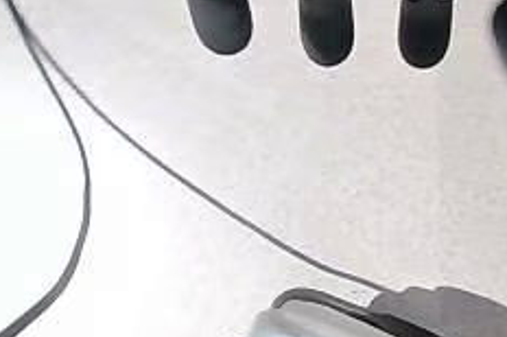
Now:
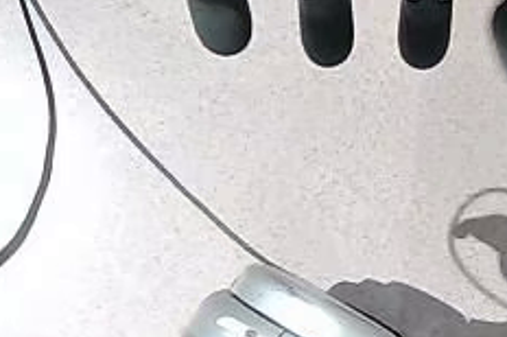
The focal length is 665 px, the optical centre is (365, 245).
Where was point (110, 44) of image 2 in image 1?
[124, 88]
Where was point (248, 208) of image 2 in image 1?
[277, 230]
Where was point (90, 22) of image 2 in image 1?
[102, 70]
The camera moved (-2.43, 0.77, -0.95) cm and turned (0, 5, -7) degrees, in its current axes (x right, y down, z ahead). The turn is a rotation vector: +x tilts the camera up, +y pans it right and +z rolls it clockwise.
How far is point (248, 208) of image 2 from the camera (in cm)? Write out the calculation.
In image 1: (277, 230)
Lens distortion: small
With the camera's turn undone = (277, 230) rotated by (0, -5, 7) degrees = (220, 215)
Shift in x = 220 - 248 = -28 px
Pixels from centre = 220 - 365 = -145 px
Depth = (focal length * move right - pixels from centre * move ahead) / shift = (665 * (-2.43) - (-145) * (-0.95)) / (-28) = (-1615.95 - 137.75) / (-28) = -1753.7 / (-28) = 62.6 cm
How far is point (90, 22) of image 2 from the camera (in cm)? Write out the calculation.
In image 1: (102, 70)
Lens distortion: small
With the camera's turn undone = (102, 70) rotated by (0, -5, 7) degrees = (57, 28)
Shift in x = 57 - 90 = -33 px
Pixels from centre = 57 - 365 = -308 px
Depth = (focal length * move right - pixels from centre * move ahead) / shift = (665 * (-2.43) - (-308) * (-0.95)) / (-33) = (-1615.95 - 292.6) / (-33) = -1908.55 / (-33) = 57.8 cm
